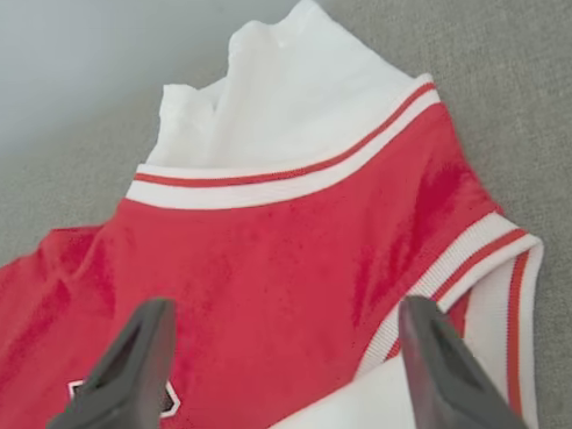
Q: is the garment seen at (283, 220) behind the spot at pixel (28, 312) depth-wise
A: No
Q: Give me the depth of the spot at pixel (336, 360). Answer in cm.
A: Approx. 19.2 cm
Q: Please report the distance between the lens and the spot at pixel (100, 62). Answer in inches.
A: Approx. 20.0 in
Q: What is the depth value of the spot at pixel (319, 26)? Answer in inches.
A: Approx. 10.9 in
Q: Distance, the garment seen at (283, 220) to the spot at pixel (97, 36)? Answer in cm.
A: Approx. 33.5 cm
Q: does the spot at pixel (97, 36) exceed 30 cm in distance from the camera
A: Yes
